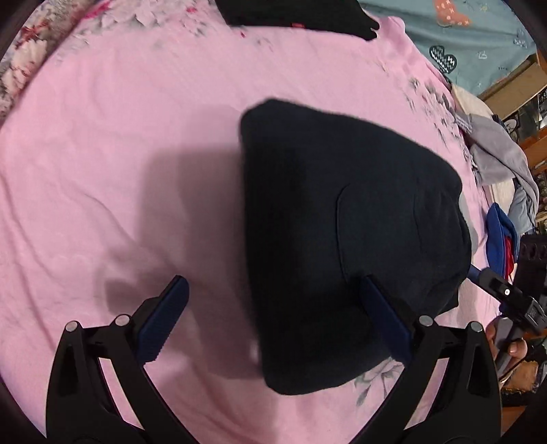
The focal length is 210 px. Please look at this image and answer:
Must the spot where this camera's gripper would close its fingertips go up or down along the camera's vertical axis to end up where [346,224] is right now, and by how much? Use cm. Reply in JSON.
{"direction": "up", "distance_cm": 3.1}

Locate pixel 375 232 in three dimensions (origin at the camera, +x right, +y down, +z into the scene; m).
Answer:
(0.063, 0.009, 0.117)

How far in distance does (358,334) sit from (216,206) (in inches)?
4.59

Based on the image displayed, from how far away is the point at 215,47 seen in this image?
161 mm

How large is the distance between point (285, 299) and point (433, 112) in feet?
1.59

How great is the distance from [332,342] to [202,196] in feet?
0.39

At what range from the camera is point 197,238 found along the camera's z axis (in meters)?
0.13

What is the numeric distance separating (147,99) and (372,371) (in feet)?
0.96

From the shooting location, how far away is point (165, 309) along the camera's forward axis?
82 mm

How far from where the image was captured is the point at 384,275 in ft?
0.36

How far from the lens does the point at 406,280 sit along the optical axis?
11.4 cm

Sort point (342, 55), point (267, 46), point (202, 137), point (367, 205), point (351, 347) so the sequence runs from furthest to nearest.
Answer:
1. point (342, 55)
2. point (267, 46)
3. point (202, 137)
4. point (367, 205)
5. point (351, 347)

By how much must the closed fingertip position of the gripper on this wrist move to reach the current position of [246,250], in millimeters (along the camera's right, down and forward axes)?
(-17, -14, 1)

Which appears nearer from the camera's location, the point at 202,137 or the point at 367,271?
the point at 367,271

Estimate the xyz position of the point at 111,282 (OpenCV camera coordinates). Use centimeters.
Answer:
(-10.2, 4.1, 10.0)

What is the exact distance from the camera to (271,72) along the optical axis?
176 millimetres

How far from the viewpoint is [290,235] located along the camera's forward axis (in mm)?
113

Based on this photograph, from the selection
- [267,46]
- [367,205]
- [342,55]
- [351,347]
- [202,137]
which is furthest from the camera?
[342,55]

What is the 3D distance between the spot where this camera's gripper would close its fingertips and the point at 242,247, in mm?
25

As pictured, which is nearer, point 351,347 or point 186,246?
point 351,347

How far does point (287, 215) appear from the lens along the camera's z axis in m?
0.12

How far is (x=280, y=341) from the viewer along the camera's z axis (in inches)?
4.03

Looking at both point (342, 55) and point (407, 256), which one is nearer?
point (407, 256)

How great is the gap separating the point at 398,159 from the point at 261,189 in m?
0.10

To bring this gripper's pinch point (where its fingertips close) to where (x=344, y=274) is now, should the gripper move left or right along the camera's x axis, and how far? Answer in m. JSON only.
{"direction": "right", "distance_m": 0.040}

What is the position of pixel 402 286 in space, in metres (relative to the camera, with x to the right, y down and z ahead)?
(0.083, 0.044, 0.112)

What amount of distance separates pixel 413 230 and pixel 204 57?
0.24 metres
